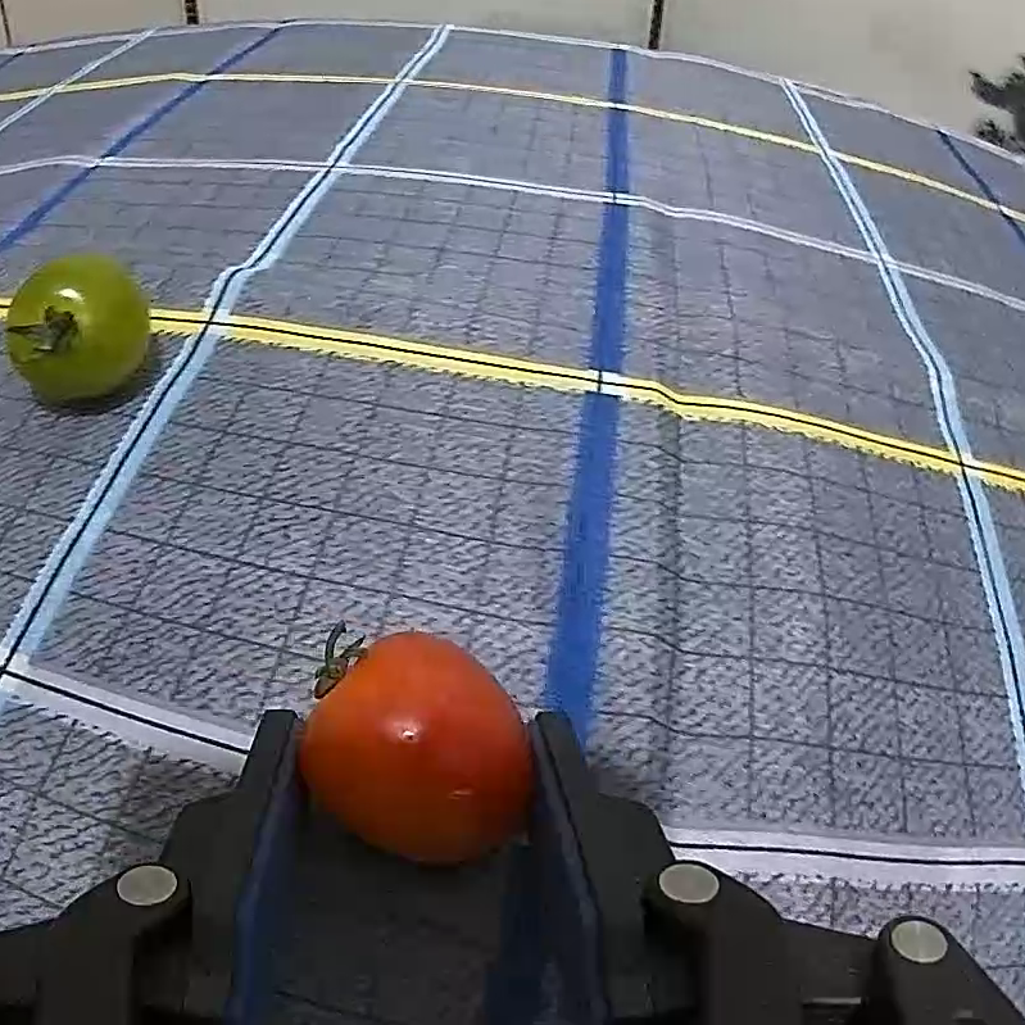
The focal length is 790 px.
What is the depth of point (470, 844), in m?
0.104
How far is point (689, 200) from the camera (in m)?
0.259
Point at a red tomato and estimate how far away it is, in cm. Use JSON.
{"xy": [415, 748], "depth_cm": 9.9}
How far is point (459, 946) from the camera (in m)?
0.108
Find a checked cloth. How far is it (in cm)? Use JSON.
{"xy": [674, 434], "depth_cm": 17.7}
